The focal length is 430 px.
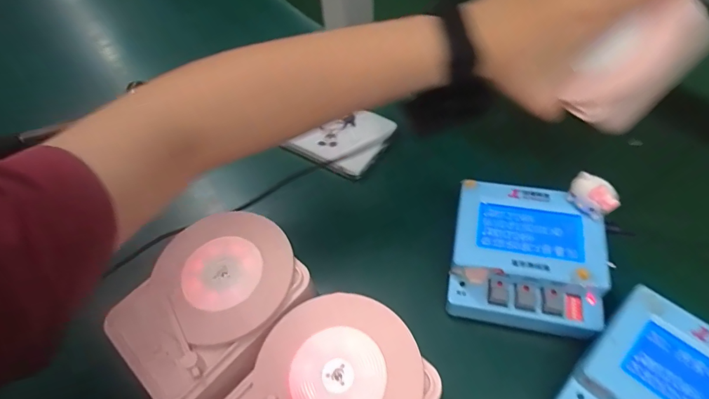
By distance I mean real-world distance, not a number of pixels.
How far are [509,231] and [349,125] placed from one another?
19.3 cm

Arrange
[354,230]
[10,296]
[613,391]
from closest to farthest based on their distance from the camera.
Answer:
1. [10,296]
2. [613,391]
3. [354,230]

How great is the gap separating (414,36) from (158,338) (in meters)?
0.270

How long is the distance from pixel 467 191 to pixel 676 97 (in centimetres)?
25.3

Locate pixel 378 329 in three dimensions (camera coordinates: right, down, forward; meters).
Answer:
(0.015, 0.083, 0.274)

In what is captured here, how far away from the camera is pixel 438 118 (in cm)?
32.7

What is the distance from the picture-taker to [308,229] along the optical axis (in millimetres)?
409

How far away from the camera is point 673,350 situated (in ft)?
0.837

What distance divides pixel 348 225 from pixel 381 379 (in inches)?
6.86

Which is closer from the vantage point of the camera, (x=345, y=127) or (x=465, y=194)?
(x=465, y=194)

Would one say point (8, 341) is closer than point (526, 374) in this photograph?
Yes

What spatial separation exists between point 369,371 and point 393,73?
0.201m

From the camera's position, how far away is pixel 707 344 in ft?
0.829

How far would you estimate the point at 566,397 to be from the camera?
26.0 centimetres

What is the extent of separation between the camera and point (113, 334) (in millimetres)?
289

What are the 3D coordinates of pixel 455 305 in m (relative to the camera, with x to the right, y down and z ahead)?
(0.071, 0.074, 0.300)

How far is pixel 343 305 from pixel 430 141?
20.5cm

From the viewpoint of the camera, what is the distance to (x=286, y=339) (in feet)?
0.911

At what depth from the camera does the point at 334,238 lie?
0.410m

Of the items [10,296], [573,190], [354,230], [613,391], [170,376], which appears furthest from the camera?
[354,230]

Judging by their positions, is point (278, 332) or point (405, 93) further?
point (405, 93)

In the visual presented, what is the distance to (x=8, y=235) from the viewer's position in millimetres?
192

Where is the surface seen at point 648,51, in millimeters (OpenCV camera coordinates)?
(193, -97, 279)
